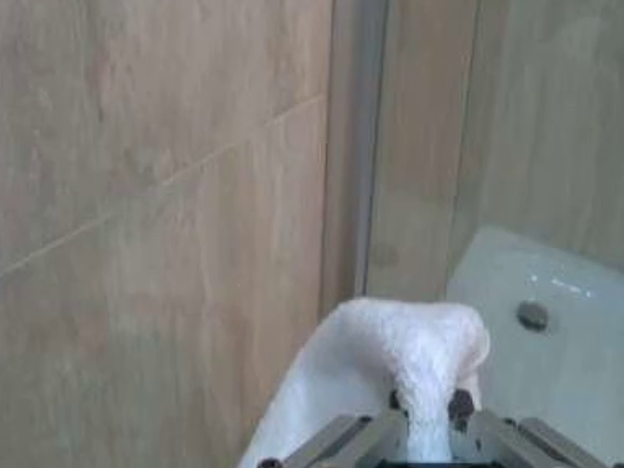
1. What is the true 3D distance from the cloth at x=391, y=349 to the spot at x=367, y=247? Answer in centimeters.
38 centimeters.
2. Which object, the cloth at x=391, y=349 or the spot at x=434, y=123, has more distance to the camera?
The spot at x=434, y=123.
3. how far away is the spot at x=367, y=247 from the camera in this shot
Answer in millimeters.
554 millimeters.
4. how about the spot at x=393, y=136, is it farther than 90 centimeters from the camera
No.
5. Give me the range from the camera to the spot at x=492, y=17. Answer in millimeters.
444 millimeters.
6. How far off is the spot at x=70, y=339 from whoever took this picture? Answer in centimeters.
34 centimeters.
